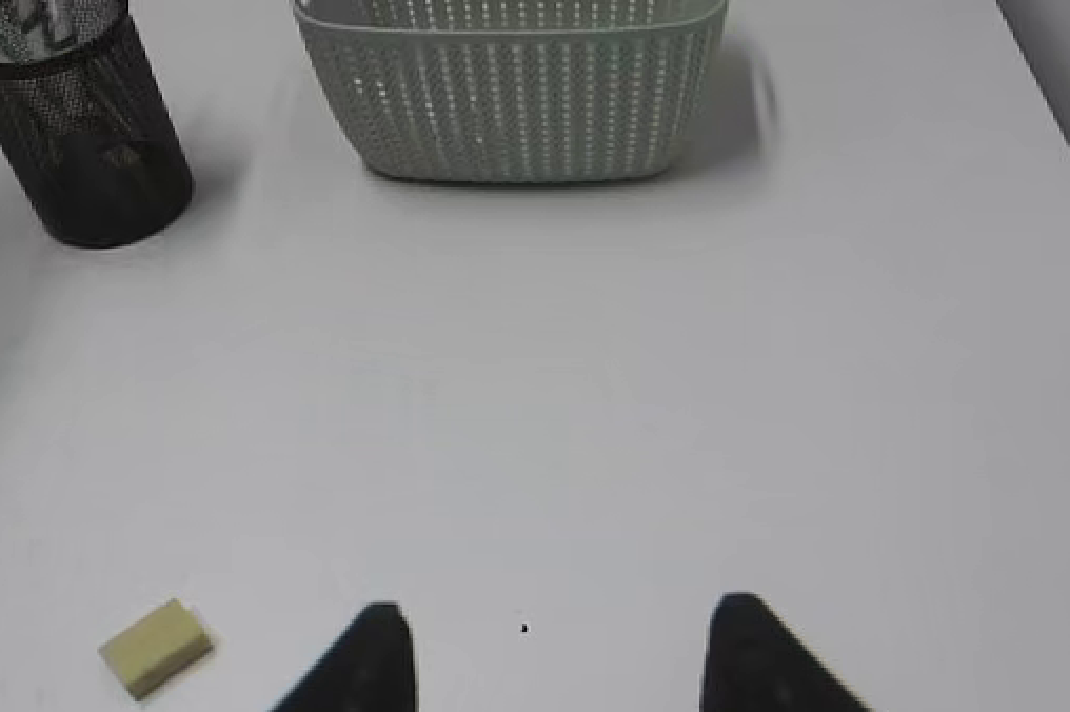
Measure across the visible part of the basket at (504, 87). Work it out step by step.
Actual size ~ 16.9 cm
Opposite edges: (325, 92), (700, 92)
Size in pixels = 700 - 325 = 375 px
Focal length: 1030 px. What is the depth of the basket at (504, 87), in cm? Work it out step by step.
Depth = focal length * actual size / size in pixels = 1030 * 16.9 / 375 = 46.4 cm
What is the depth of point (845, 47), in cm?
56.2
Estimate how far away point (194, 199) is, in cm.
50.6
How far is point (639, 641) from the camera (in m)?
0.352
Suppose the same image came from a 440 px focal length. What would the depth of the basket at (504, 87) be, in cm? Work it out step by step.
Depth = focal length * actual size / size in pixels = 440 * 16.9 / 375 = 19.8 cm
